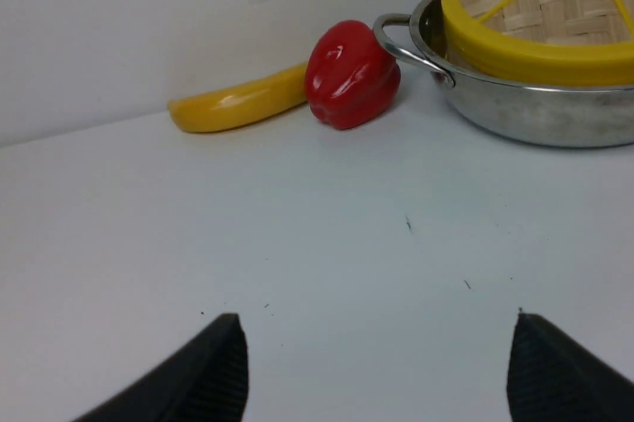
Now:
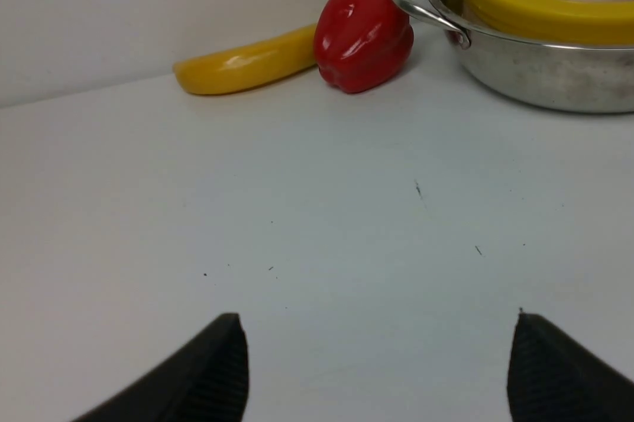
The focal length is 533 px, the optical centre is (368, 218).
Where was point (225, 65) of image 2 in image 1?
[219, 104]
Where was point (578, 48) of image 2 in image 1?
[557, 90]
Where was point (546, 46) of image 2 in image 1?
[526, 88]
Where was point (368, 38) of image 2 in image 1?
[357, 78]
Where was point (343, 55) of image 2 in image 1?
[333, 95]
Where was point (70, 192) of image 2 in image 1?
[68, 233]
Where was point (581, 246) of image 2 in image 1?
[565, 281]
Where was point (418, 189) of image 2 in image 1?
[408, 226]
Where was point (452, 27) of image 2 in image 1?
[437, 69]
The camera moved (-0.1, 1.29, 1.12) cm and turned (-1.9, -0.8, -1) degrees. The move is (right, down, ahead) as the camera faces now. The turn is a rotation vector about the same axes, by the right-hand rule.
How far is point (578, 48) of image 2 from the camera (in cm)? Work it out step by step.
In image 1: (557, 90)
Lens distortion: small
Without the rotation = (557, 90) rotated by (1.9, 0.8, 1) degrees = (569, 74)
Shift in y = 74 - 48 = 26 px
Pixels from centre = 74 - 218 = -144 px
Depth = (focal length × move down - pixels from centre × move ahead) / shift = (533 × 1.29 - (-144) × 1.12) / 26 = (687.57 - (-161.28)) / 26 = 848.85 / 26 = 32.6 cm
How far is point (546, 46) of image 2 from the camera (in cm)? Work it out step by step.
In image 1: (526, 88)
Lens distortion: small
Without the rotation = (526, 88) rotated by (1.9, 0.8, 1) degrees = (538, 71)
Shift in y = 71 - 46 = 25 px
Pixels from centre = 71 - 218 = -147 px
Depth = (focal length × move down - pixels from centre × move ahead) / shift = (533 × 1.29 - (-147) × 1.12) / 25 = (687.57 - (-164.64)) / 25 = 852.21 / 25 = 34.1 cm
